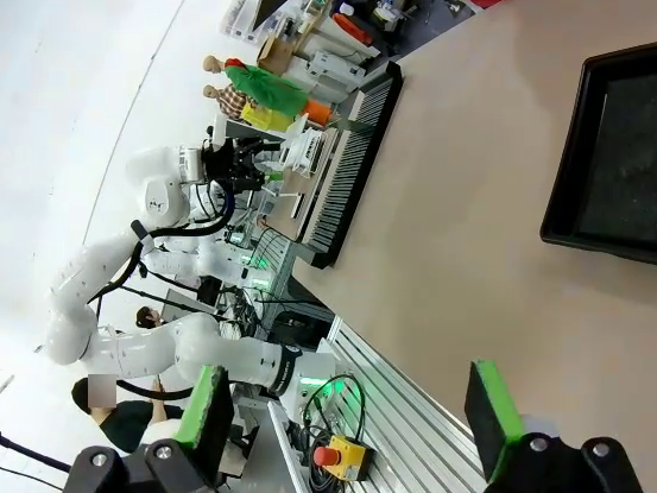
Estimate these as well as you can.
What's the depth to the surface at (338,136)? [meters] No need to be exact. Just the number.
1.92
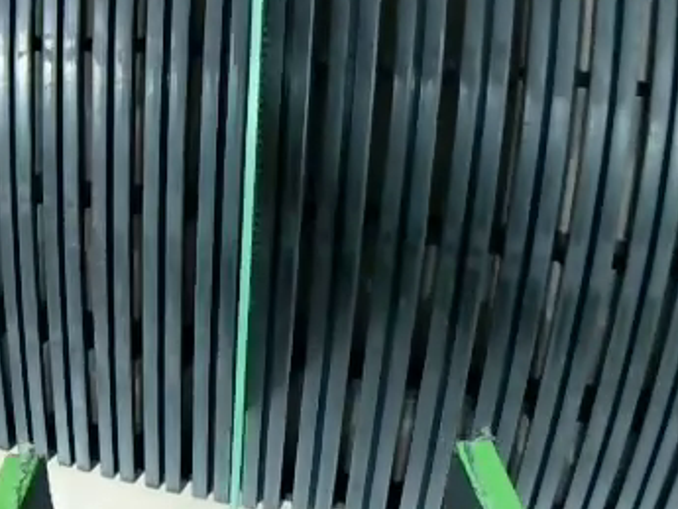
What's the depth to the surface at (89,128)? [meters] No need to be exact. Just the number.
0.18
